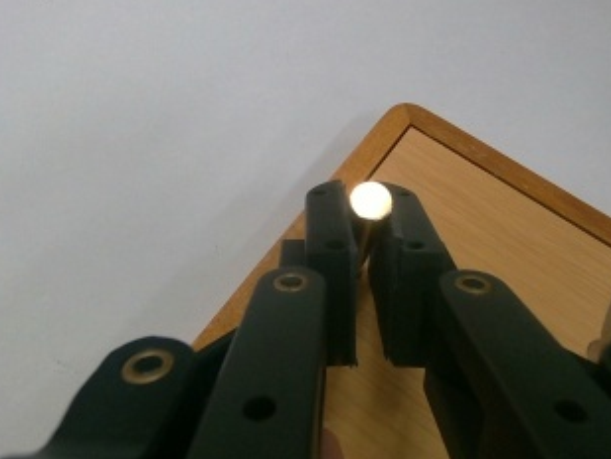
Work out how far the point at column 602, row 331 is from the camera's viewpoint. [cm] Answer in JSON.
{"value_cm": 10.8}
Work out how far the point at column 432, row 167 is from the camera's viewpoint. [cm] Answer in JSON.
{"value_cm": 12.7}
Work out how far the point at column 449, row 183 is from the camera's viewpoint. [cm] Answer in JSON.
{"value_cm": 12.5}
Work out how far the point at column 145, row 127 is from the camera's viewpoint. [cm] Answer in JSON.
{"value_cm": 15.3}
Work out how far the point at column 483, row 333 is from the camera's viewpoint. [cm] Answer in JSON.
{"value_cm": 6.0}
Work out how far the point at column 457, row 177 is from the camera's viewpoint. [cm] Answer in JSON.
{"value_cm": 12.6}
